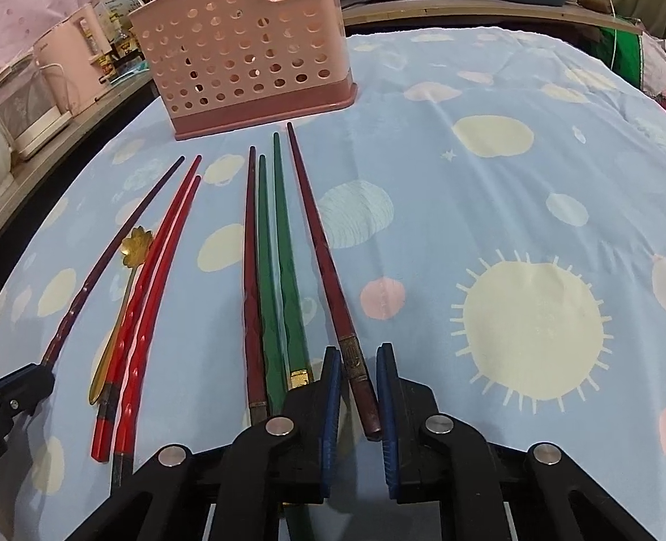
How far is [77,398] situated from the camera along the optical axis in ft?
0.47

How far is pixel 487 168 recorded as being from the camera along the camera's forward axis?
178mm

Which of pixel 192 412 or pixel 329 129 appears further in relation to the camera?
pixel 329 129

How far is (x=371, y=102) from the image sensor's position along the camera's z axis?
0.868 ft

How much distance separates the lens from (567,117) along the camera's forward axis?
0.20 m

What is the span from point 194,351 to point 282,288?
0.05 metres

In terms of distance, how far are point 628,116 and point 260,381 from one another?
1.077 feet

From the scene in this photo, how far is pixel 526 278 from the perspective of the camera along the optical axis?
13.0 cm

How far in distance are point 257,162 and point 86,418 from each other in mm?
198

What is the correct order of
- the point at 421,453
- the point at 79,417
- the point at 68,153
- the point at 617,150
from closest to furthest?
the point at 421,453 → the point at 79,417 → the point at 617,150 → the point at 68,153

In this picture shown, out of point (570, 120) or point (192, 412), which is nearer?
point (192, 412)

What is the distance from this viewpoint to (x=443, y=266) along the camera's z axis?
14.4 centimetres

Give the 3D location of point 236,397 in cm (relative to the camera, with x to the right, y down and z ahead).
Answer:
(-3.8, 4.9, 12.8)

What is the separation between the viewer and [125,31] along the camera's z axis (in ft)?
2.57

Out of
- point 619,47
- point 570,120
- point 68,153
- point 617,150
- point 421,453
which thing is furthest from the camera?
point 619,47

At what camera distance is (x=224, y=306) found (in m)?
0.16

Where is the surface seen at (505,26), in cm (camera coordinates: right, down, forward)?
(33.0, -48.9, 50.9)

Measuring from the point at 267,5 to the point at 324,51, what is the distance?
0.06 metres

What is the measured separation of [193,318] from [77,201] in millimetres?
276

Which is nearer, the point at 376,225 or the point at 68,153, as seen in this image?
the point at 376,225

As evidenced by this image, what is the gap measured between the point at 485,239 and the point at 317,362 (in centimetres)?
9.1

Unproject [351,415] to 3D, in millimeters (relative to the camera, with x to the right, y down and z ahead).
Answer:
(6, 50, 114)

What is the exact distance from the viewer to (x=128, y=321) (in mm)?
164
